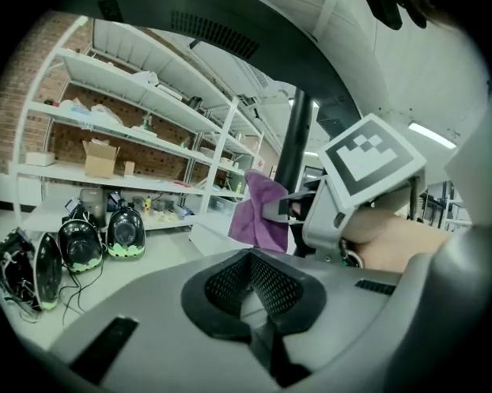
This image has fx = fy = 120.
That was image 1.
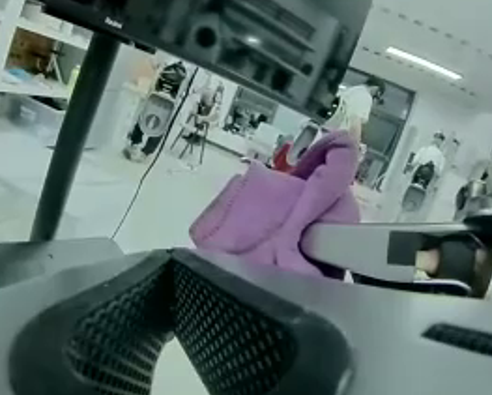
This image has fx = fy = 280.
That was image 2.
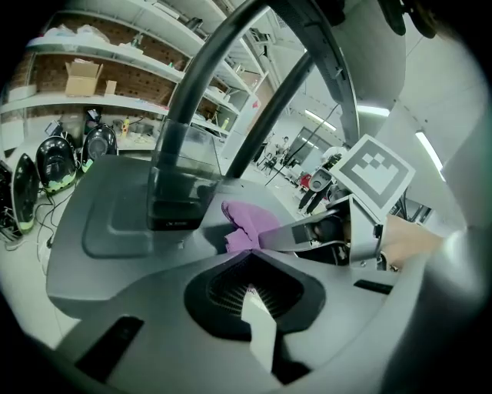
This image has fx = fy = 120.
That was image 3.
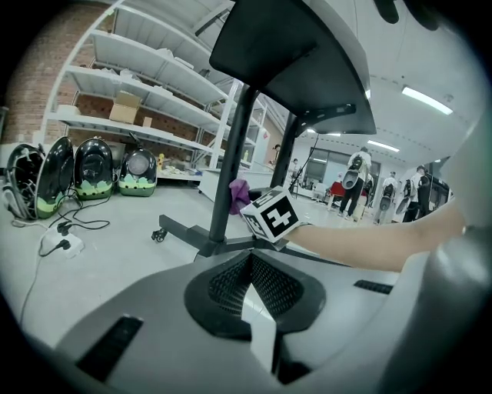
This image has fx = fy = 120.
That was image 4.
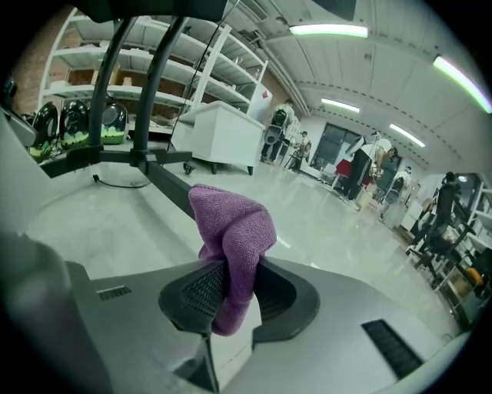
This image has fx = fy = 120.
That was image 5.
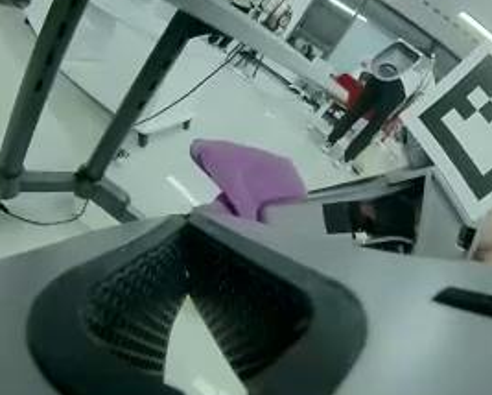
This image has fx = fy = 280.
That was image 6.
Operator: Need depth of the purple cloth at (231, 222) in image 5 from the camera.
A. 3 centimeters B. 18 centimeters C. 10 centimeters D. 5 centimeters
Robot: C
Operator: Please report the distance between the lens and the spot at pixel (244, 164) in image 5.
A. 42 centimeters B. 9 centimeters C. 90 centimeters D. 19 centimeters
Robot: C
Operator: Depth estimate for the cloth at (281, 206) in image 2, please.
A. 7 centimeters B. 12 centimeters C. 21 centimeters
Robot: C
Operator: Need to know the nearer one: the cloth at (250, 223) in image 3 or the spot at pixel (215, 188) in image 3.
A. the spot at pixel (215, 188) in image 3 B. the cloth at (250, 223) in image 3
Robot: A
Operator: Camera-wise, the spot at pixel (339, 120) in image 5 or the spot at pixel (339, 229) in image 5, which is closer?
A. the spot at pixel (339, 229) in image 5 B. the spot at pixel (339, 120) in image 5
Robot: A
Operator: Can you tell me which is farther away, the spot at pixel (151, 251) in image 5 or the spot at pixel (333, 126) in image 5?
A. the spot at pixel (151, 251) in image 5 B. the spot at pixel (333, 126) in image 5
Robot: B
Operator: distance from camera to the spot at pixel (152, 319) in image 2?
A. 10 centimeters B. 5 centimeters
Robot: A
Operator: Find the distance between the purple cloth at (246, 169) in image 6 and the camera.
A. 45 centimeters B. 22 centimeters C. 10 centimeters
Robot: B
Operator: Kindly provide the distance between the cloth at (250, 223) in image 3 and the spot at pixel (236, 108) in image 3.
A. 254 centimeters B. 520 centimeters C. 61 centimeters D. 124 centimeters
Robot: A
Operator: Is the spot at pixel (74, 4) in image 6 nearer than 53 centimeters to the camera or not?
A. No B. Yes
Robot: B
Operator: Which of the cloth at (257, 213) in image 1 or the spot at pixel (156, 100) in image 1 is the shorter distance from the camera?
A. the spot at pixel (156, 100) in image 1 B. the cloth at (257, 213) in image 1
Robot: B
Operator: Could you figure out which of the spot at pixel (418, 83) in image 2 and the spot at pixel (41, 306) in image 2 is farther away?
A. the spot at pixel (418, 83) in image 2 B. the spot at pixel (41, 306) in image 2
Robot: A
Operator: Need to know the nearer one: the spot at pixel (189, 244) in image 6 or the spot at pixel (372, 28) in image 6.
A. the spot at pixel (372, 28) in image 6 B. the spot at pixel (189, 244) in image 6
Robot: B
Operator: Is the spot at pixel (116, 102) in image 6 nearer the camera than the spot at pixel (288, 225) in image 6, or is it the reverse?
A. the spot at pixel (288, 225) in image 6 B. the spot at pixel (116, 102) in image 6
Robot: A
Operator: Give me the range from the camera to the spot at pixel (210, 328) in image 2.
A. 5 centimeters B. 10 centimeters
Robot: B
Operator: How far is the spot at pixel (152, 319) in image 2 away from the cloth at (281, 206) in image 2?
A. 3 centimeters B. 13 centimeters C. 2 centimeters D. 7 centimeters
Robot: B
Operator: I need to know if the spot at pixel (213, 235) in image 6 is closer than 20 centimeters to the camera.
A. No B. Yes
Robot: B
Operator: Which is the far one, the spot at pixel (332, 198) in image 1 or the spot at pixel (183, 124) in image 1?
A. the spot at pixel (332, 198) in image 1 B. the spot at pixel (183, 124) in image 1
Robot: B
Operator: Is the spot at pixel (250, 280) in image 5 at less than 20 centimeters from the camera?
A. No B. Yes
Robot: B
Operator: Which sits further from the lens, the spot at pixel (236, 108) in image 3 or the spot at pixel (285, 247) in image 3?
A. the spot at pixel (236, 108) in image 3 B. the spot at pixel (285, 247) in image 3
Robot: A
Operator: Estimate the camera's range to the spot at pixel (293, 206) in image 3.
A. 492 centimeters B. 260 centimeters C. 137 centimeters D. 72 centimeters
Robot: B
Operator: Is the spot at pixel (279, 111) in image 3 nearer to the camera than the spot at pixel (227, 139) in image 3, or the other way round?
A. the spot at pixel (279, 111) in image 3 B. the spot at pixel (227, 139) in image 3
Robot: A
